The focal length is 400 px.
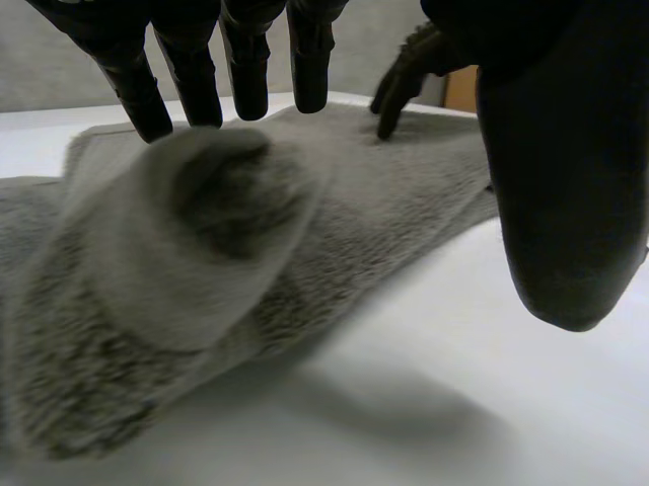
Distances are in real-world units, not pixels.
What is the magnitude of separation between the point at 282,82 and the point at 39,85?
448 mm

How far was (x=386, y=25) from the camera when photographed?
998mm

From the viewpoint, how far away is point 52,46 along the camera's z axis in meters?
0.55

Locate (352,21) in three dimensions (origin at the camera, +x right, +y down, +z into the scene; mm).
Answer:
(63, -525, 922)

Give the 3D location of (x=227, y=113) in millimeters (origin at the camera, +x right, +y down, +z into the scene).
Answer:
(-163, -221, 661)

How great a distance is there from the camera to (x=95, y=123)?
520 mm

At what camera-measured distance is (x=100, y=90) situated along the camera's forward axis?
2.018ft

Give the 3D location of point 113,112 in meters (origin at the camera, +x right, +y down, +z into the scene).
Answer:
(-0.316, -0.199, 0.588)

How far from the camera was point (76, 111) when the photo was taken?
576 millimetres

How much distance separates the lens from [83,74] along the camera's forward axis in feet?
1.94

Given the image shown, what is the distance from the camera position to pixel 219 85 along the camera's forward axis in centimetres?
75.3

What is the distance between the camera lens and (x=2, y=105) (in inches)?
21.21

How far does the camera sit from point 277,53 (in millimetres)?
820
